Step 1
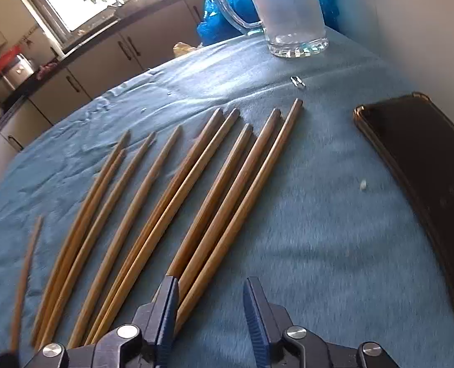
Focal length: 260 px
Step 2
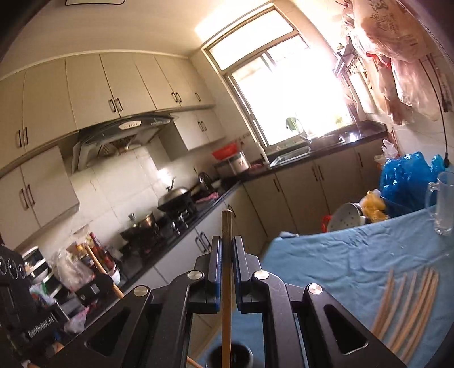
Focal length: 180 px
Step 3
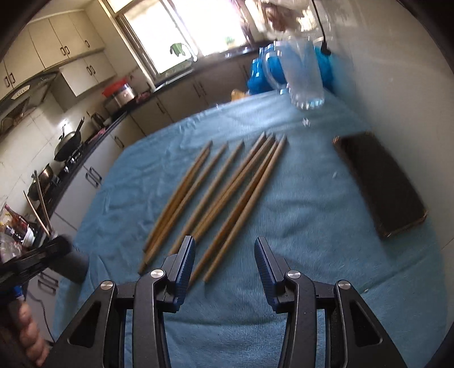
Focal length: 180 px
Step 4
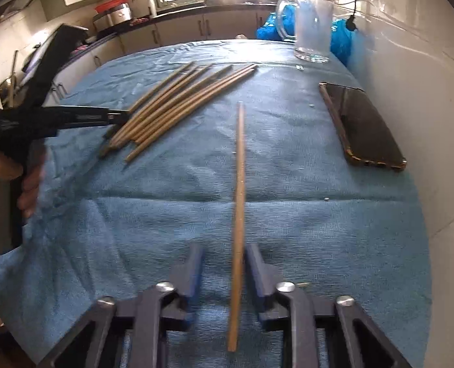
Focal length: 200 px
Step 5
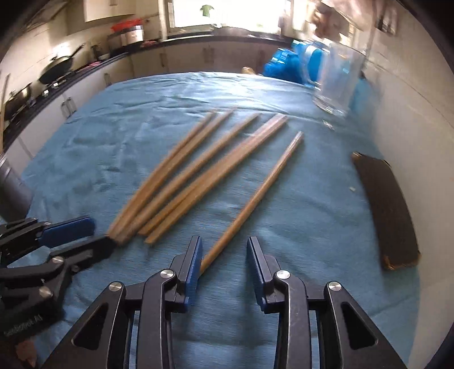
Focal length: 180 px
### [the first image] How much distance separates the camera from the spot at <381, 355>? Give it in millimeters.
About 58 mm.

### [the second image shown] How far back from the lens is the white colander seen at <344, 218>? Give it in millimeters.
The white colander seen at <344, 218> sits about 735 mm away.

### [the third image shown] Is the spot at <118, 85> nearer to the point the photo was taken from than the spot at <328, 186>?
No.

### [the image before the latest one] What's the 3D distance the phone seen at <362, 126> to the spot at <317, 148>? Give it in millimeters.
I'd say 77 mm.

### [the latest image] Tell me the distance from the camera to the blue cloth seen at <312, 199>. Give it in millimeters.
Its depth is about 154 mm.

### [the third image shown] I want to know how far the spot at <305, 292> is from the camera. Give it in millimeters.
The spot at <305, 292> sits about 63 mm away.

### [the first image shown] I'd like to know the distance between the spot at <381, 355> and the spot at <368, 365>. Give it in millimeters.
It comes to 8 mm.

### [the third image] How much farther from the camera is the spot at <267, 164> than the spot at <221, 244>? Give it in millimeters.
50 mm more distance.

